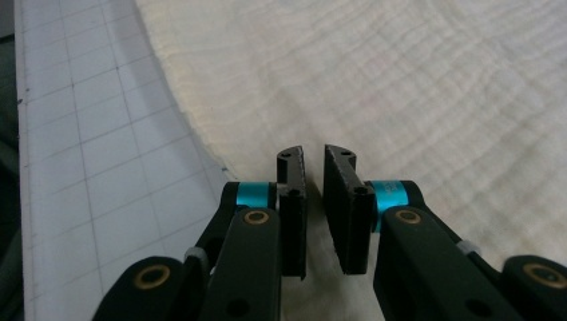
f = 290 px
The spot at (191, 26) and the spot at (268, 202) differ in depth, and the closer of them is the spot at (268, 202).
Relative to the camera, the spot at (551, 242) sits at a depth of 9.7 centimeters.
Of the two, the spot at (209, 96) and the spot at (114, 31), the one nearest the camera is the spot at (209, 96).
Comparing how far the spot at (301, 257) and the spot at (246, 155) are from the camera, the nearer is the spot at (301, 257).
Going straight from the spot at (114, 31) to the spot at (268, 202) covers 15.1 centimeters.
